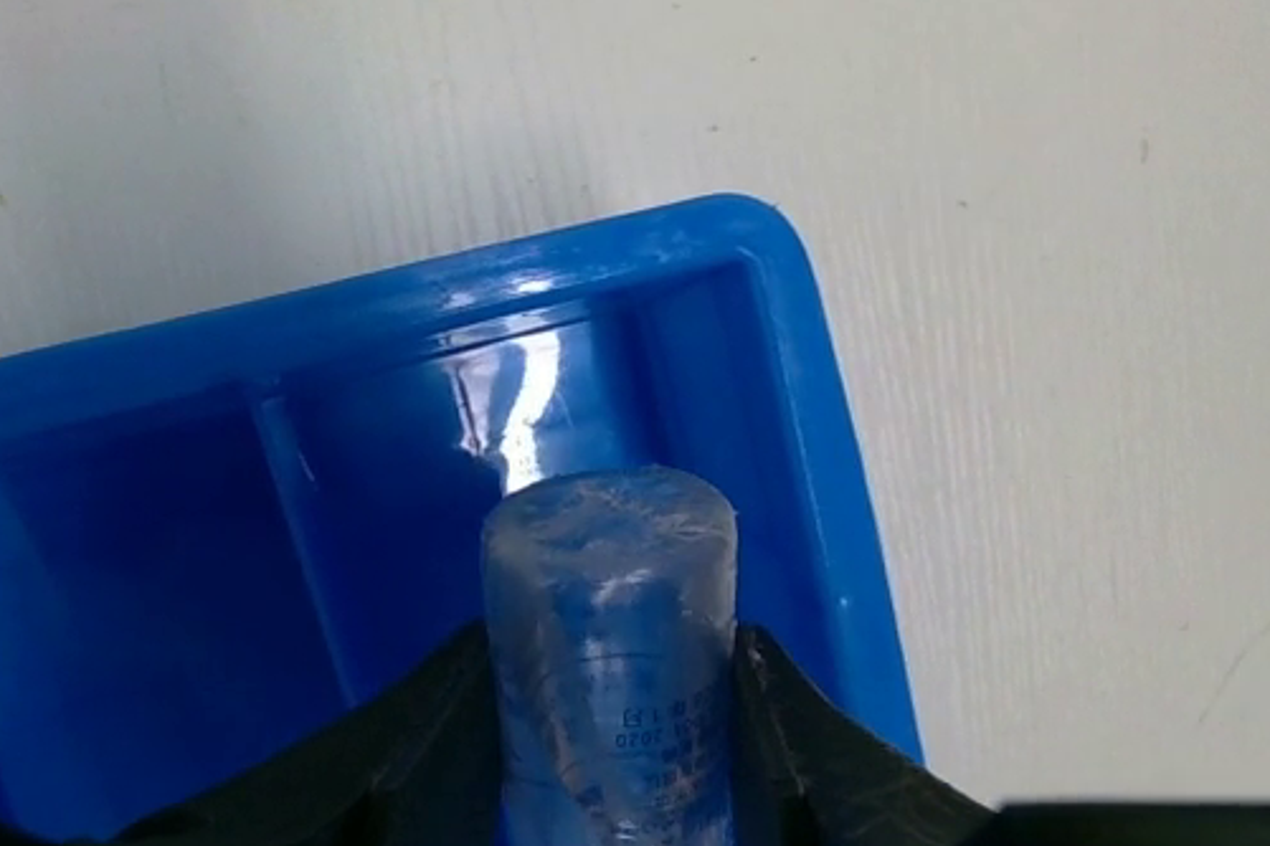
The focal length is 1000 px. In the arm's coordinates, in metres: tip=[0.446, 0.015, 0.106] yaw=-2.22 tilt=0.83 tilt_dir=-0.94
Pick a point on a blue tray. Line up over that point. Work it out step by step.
Blue tray: pixel (155, 545)
Spot straight below the gripper: (616, 640)
Error right in the picture ~ -0.080 m
Error up in the picture ~ 0.006 m
Picture right, in the arm's axes = (cos(yaw), sin(yaw)) = (cos(-2.22), sin(-2.22)) = (-0.605, -0.797)
Picture up, in the arm's axes = (-sin(yaw), cos(yaw)) = (0.797, -0.605)
Move = error right * picture right + error up * picture up = -0.080 * (-0.605, -0.797) + 0.006 * (0.797, -0.605) = (0.053, 0.060) m
Target = tip + move = (0.446, 0.015) + (0.053, 0.060) = (0.499, 0.075) m
Length of the move = sqrt(0.053**2 + 0.060**2) = 0.080 m
Lined up to begin with (within 0.02 m)? 0.080 >= 0.02, so no
